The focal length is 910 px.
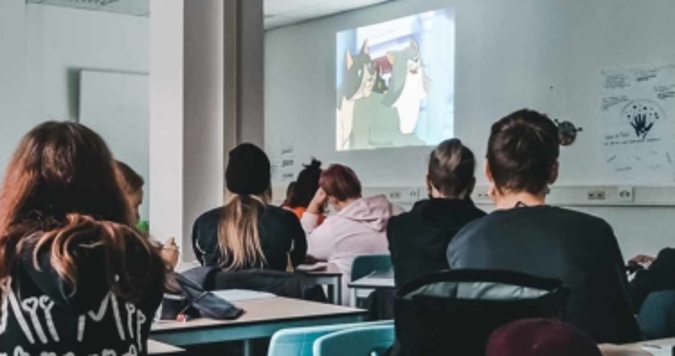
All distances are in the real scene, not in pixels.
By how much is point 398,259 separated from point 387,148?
15.1 ft

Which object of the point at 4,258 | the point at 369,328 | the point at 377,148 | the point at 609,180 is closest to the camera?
the point at 4,258

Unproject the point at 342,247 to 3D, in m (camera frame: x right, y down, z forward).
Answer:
(0.02, 0.35, 4.58)

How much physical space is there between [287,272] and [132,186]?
75 cm

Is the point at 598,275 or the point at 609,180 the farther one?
the point at 609,180

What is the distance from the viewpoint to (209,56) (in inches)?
204

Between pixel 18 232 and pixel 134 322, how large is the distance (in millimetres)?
268

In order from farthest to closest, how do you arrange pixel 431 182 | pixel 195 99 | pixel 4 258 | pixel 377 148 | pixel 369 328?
pixel 377 148, pixel 195 99, pixel 431 182, pixel 369 328, pixel 4 258

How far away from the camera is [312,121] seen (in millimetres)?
8735

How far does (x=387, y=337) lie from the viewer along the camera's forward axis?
82.1 inches

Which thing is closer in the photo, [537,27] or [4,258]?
[4,258]

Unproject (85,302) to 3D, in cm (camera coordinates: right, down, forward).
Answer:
(-45, 22, 158)

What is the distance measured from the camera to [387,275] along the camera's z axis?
434cm

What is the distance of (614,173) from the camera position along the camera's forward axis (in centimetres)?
644

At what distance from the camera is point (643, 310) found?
3358mm

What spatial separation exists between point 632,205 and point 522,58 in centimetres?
139

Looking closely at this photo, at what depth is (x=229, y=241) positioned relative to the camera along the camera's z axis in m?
3.64

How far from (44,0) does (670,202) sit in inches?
210

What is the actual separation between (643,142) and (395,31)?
2460 millimetres

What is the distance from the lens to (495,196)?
246 centimetres

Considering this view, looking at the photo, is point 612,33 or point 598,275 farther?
point 612,33

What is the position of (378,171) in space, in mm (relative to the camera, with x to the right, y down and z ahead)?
(360, -55, 8125)

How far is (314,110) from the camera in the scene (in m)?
8.71
